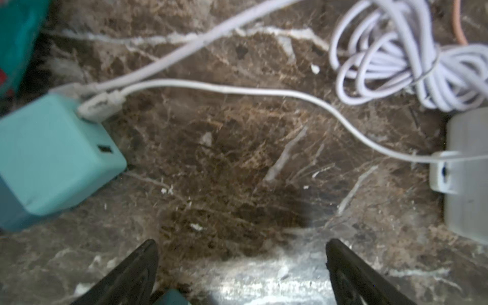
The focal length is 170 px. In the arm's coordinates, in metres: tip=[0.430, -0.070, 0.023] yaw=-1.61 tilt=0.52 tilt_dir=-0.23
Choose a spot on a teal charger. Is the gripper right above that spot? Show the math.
Teal charger: at (61, 157)
Going straight down, the gripper lands at: (238, 241)
Offset right in the picture ≈ -0.078 m
Offset up in the picture ≈ 0.048 m
Picture right, in the arm's axes = (cos(yaw), sin(yaw)) = (cos(-1.61), sin(-1.61)) = (-0.039, -0.999)
Picture up, in the arm's axes = (-sin(yaw), cos(yaw)) = (0.999, -0.039)
Move = offset right × picture right + offset up × picture up = -0.078 × (-0.039, -0.999) + 0.048 × (0.999, -0.039) = (0.051, 0.076) m
Goal = tip + move = (0.430, -0.070) + (0.051, 0.076) = (0.481, 0.006) m
Distance to move = √(0.051² + 0.076²) = 0.092 m
Lined up (within 0.02 m)? 0.092 ≥ 0.02, so no
